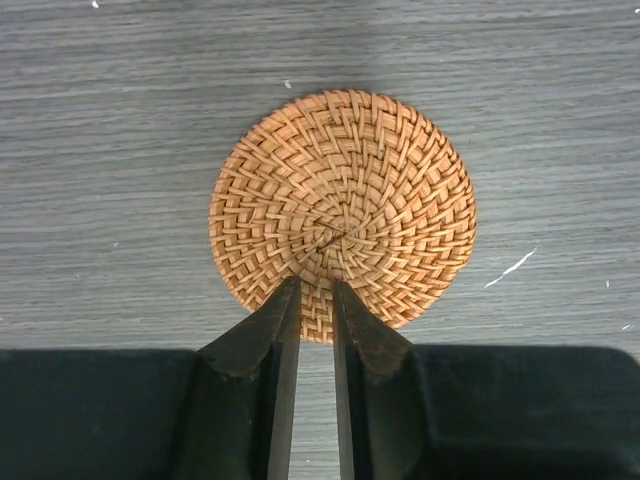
<question>I want to know the distance between the gripper fingertips and the woven coaster located at <345, 187>.
Options: 0.027 m | 0.039 m</question>
<answer>0.039 m</answer>
